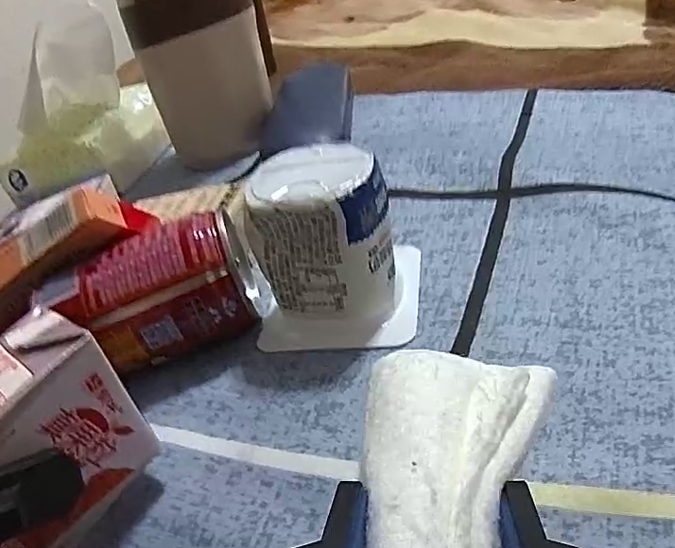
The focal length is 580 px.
Q: Straight-line distance, the spot at pixel [458, 252] to the spot at pixel [150, 57] (m)?
A: 0.237
Q: Find the depth of the spot at pixel [361, 213]. [m]
A: 0.189
Q: The spot at pixel [522, 114] nearer to the lens than the spot at pixel [458, 252]? True or false?
A: False
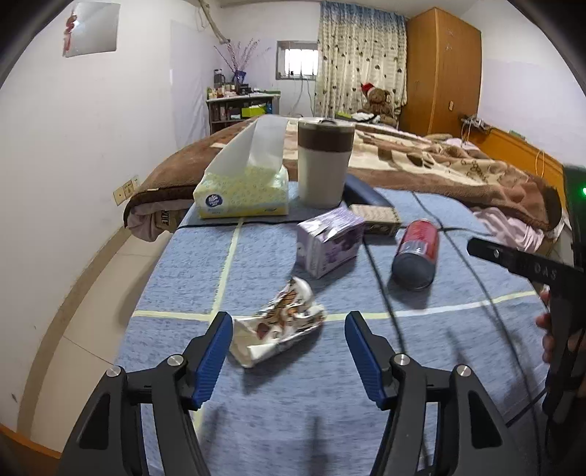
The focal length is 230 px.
Q: Straight-line distance, the spot at pixel [405, 92] to the spot at pixel [449, 352] (m)?
A: 2.755
Q: Find the depth of the spot at pixel [405, 92]. [m]
A: 1.770
Q: The spot at pixel [449, 352] nearer to the lens than the spot at pixel [332, 147]? True or false?
A: True
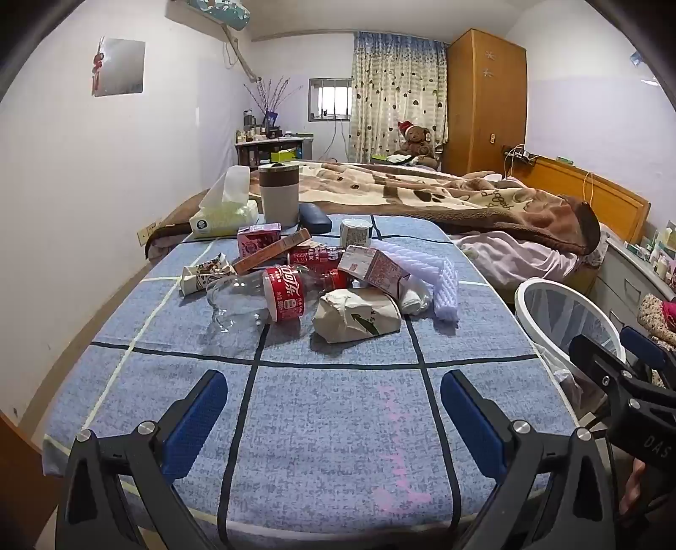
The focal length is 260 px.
Q: Straight-line distance, the spot at pixel [136, 199] to the spot at pixel [480, 210] (m)?
A: 1.657
Q: Find the depth of the spot at pixel [136, 199]. [m]
A: 1.081
Q: The spot at pixel [456, 387] nearer to the lens than the spot at pixel [414, 468]? True or false?
A: True
